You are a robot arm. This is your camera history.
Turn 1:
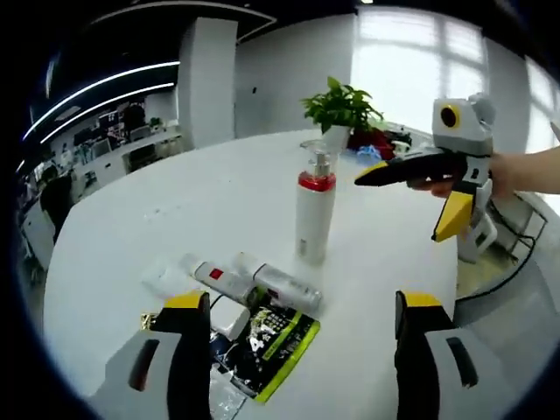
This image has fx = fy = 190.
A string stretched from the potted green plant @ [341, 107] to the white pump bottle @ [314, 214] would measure 781 mm.
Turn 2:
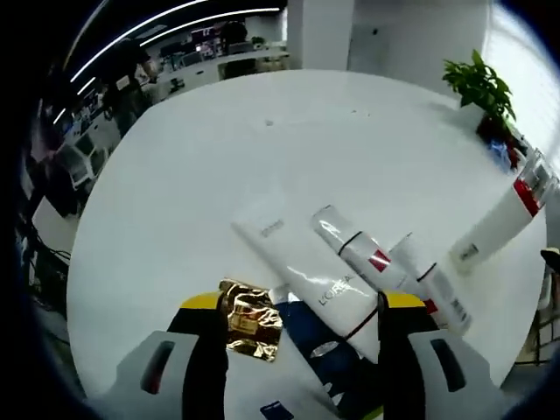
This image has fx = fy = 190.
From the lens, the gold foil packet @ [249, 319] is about 133 mm away.
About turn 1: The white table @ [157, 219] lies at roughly 335 mm from the camera.
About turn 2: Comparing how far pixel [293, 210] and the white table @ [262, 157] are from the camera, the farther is the white table @ [262, 157].
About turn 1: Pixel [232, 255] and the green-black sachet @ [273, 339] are 150 mm apart.
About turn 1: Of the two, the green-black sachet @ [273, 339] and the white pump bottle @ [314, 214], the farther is the white pump bottle.
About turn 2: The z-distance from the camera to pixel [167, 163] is 257 mm.
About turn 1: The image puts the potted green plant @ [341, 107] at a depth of 768 mm.
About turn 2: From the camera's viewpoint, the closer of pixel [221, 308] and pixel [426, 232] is pixel [221, 308].
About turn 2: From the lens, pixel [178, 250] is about 168 mm away.
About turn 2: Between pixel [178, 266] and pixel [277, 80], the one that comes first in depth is pixel [178, 266].
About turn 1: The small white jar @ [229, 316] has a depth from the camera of 159 mm.
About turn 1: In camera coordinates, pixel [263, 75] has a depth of 2357 mm.
